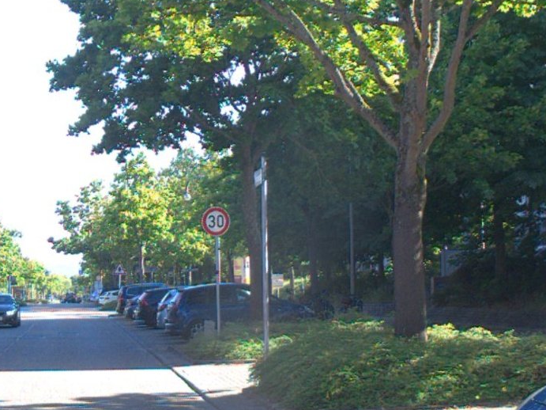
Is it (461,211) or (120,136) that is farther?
(461,211)

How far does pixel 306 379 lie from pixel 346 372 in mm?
566

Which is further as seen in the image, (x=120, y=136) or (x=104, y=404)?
(x=120, y=136)

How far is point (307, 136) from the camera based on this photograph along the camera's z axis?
1292 inches

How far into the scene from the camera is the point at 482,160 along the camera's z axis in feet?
110

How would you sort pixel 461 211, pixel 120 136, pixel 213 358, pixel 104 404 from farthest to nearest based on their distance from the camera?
pixel 461 211 > pixel 120 136 > pixel 213 358 > pixel 104 404

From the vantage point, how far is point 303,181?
3670cm

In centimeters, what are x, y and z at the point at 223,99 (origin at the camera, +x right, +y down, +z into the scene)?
(-135, -267, 3427)

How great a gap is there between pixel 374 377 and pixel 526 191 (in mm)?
19806

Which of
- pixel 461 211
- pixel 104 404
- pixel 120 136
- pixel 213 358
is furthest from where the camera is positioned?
pixel 461 211

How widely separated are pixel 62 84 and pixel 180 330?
8.61 metres

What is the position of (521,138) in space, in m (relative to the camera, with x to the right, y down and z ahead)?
(6.33, -1.62, 34.20)

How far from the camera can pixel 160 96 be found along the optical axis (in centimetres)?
2983

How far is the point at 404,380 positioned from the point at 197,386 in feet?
21.2

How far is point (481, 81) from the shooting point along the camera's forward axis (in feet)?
109

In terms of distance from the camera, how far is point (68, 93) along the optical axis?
31.9 m

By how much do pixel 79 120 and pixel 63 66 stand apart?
2903 mm

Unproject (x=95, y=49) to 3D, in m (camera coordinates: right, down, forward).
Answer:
(-4.21, -3.51, 30.28)

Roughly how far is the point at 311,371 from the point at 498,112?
24.1 m

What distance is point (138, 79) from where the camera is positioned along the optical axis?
29653 mm

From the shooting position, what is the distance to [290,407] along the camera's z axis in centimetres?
1561

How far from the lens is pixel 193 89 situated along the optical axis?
103 ft
